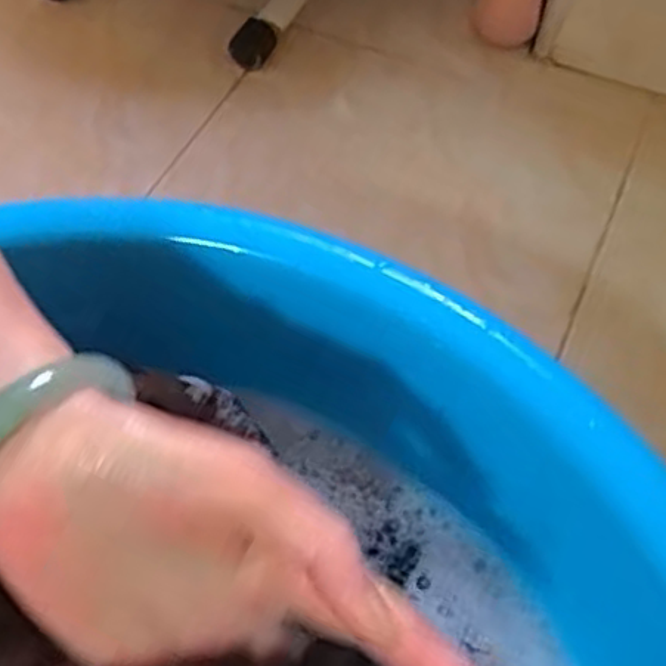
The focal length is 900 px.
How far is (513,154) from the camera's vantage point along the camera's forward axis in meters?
0.655

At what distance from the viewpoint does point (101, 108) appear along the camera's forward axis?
0.677 metres

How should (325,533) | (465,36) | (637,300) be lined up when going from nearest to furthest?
(325,533) → (637,300) → (465,36)

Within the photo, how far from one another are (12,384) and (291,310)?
6.16 inches

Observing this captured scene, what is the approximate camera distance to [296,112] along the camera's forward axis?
0.674 meters

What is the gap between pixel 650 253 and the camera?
2.005 ft

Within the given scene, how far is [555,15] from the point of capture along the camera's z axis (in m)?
0.696

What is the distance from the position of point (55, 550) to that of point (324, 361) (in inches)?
6.62

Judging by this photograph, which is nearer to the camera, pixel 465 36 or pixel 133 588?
pixel 133 588

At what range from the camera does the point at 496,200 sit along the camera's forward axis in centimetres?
62.9

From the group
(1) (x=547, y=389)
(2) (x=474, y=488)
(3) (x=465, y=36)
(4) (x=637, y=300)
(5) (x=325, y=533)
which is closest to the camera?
(5) (x=325, y=533)

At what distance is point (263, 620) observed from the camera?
30.2 centimetres

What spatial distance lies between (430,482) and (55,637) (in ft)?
0.629

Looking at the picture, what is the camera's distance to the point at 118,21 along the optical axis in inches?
29.03

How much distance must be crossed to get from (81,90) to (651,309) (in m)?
0.453

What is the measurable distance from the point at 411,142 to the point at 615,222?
15.3 cm

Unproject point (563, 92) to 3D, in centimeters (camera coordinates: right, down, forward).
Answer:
(17.9, -18.9, 70.4)

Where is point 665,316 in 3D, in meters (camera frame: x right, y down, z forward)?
(0.204, -0.012, 0.580)

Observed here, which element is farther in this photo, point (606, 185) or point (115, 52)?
point (115, 52)

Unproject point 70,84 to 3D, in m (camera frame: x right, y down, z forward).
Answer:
(-0.214, -0.202, 0.700)

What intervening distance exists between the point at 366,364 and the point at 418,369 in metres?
0.025

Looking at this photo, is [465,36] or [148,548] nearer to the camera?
[148,548]

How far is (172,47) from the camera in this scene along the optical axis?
721 mm
